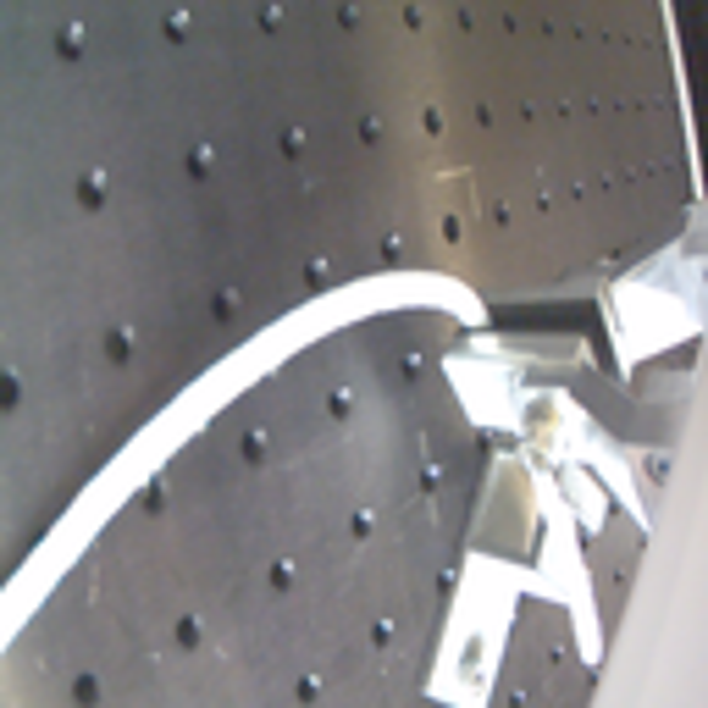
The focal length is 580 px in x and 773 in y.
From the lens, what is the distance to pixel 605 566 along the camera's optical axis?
219 mm

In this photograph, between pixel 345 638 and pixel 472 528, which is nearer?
pixel 345 638

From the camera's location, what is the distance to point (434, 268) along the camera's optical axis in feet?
0.535

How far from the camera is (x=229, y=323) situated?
0.126m

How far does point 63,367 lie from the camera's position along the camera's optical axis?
0.105 metres

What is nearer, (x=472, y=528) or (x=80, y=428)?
(x=80, y=428)

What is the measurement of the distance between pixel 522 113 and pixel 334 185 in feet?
0.294

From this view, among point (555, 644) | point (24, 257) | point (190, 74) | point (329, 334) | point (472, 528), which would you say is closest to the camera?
point (24, 257)

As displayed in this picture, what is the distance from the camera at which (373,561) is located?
148 mm

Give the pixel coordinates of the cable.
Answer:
(235,373)

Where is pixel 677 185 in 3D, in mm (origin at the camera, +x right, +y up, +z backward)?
(175, 67, -273)

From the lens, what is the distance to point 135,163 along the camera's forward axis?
4.49 inches

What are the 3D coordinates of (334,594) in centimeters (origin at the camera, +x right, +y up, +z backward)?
(-0.4, -4.6, -14.1)

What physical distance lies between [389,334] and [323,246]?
26 millimetres

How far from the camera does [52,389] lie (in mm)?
104

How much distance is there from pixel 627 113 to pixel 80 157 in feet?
0.765

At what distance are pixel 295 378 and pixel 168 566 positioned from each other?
4.4 cm

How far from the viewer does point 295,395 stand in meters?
0.136
